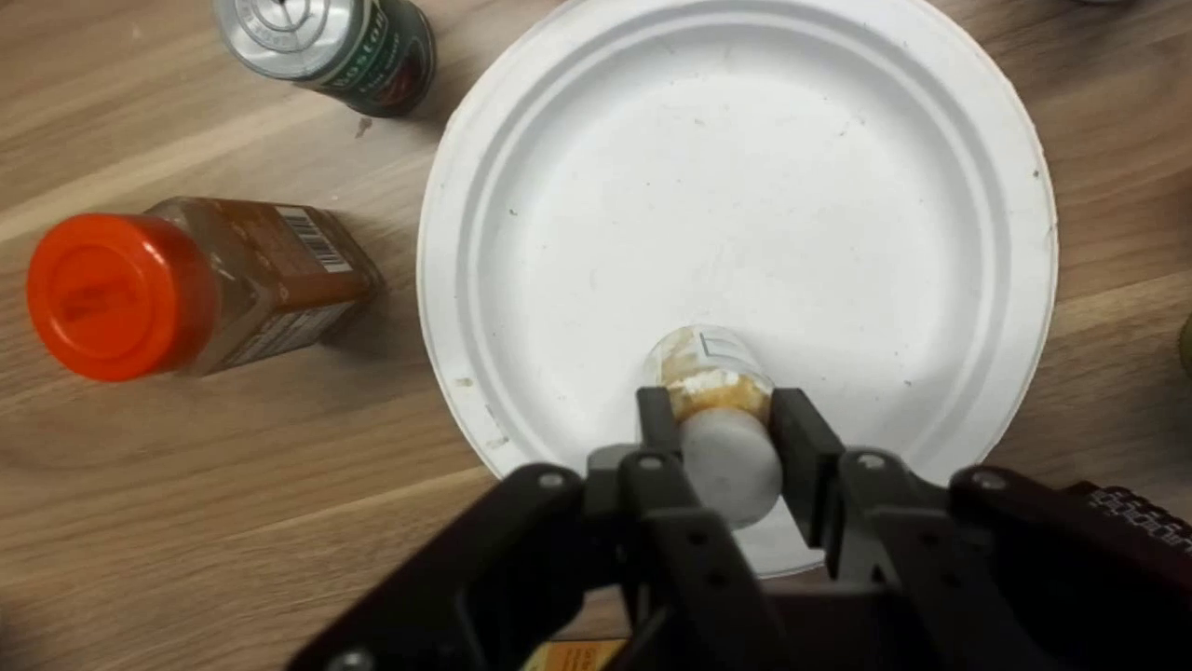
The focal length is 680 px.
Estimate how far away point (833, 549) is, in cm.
13.3
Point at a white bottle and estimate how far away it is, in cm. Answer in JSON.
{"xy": [716, 360], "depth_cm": 18.4}
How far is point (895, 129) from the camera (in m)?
0.232
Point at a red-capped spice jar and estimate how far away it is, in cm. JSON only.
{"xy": [113, 298], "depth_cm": 17.2}
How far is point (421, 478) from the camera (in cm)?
28.6
